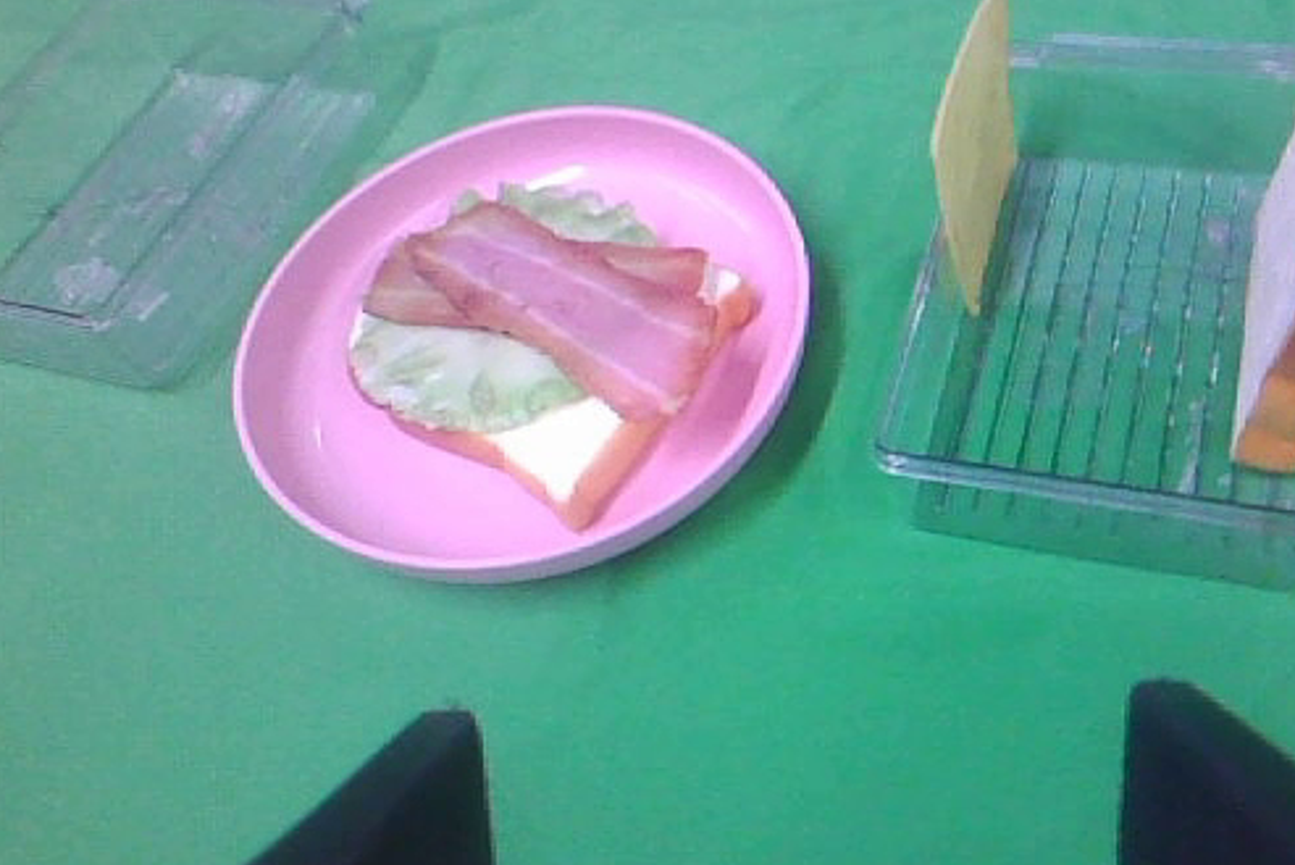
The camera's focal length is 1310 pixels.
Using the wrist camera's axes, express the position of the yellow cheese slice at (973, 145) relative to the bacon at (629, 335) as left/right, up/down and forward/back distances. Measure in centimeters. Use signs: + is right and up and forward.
11.7, 6.5, 0.5
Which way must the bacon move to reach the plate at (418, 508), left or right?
left
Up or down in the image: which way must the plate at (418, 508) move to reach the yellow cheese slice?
up
